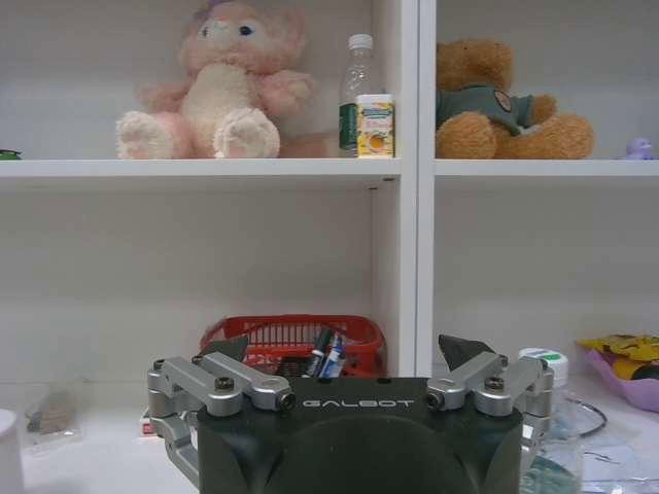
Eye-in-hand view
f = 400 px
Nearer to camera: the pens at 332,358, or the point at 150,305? the pens at 332,358
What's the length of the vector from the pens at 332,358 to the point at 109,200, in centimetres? 48.0cm
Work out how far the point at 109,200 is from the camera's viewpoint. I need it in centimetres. 67.3cm
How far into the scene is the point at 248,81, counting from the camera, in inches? 21.9in
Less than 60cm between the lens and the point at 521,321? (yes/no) no
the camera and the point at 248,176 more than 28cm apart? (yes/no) yes
